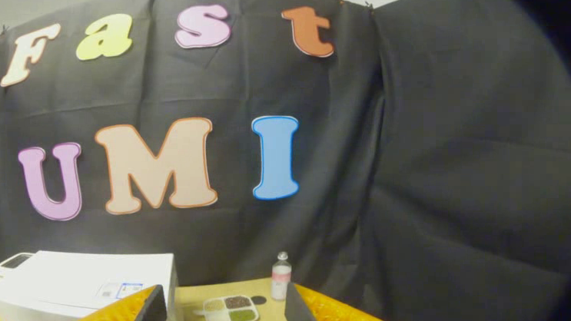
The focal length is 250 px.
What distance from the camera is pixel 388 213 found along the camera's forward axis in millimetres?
833

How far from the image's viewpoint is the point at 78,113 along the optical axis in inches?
21.55

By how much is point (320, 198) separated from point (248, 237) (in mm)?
292

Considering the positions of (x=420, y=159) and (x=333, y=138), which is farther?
(x=333, y=138)

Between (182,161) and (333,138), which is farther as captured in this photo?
(333,138)

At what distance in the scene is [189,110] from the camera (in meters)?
0.68

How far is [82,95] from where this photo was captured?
21.65 inches

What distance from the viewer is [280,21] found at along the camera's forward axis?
785 millimetres

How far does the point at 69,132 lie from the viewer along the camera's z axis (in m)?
0.54

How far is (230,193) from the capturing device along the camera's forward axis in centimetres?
74.6

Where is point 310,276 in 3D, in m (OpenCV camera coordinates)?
(0.123, 0.518, 0.889)

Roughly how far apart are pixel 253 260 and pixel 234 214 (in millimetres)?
215

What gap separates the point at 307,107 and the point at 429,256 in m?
0.69

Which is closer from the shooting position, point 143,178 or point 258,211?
point 143,178

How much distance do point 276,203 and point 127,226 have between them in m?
0.50

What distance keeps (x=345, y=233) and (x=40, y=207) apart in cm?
114.9

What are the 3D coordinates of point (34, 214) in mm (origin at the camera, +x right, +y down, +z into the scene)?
(-832, 184, 474)

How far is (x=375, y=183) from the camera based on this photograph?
0.91m

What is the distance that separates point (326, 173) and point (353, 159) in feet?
0.45

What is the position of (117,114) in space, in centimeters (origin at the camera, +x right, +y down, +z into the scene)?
(-49.1, -17.4, 60.0)

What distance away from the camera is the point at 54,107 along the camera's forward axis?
1.662 feet
